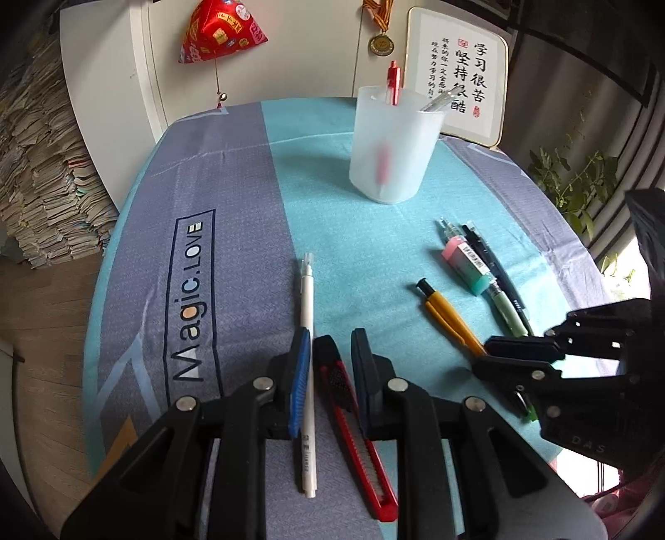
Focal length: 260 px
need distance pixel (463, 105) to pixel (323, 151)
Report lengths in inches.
Roughly 10.7 in in a straight line.

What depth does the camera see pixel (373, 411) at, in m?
Depth: 0.072 m.

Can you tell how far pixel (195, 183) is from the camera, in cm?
Looks like 23.3 cm.

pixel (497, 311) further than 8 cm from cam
yes

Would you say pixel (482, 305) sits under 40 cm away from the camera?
yes

